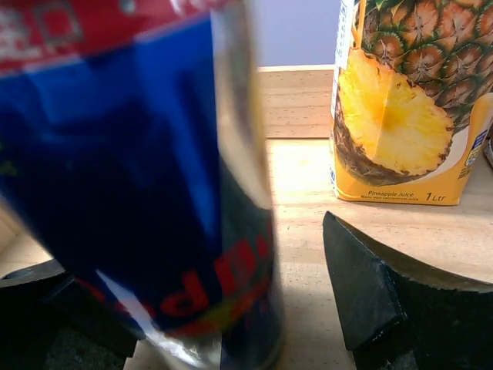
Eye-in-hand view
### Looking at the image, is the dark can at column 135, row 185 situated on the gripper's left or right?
left

